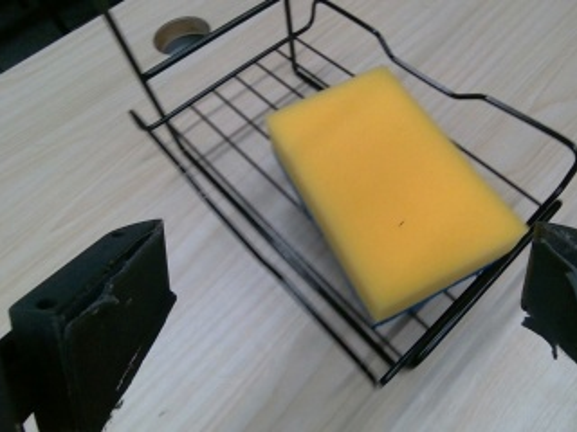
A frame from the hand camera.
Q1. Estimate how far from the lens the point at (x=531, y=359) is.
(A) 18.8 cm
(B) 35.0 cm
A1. A

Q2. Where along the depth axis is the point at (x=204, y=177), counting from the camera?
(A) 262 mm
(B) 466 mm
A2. A

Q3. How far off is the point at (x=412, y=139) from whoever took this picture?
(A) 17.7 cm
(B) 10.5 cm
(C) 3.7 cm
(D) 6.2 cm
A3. A

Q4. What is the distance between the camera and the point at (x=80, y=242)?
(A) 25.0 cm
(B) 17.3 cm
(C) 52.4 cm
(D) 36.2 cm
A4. A

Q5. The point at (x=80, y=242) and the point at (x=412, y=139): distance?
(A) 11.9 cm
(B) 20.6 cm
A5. B

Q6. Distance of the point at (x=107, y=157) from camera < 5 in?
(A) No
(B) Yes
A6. A

